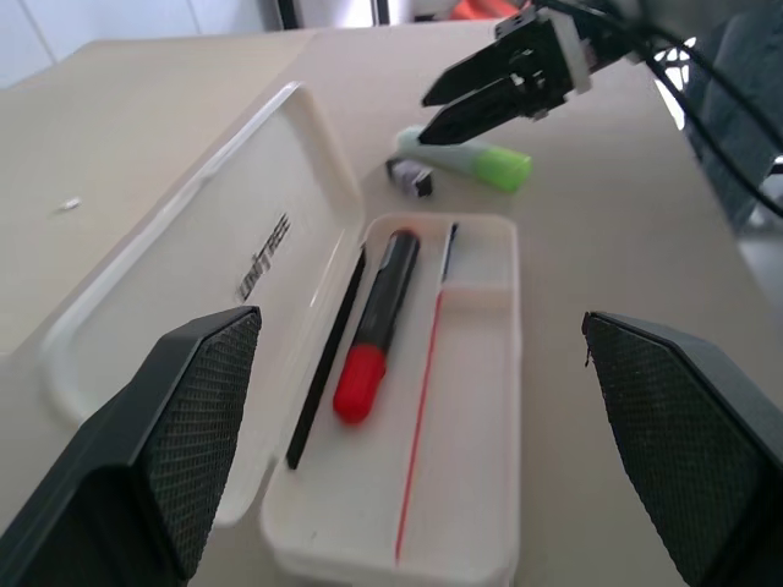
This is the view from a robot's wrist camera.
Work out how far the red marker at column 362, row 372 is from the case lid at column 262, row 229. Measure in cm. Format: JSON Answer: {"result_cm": 7.3}
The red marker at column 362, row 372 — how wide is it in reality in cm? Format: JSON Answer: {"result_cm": 1.6}
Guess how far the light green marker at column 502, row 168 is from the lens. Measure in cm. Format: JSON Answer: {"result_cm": 31.9}
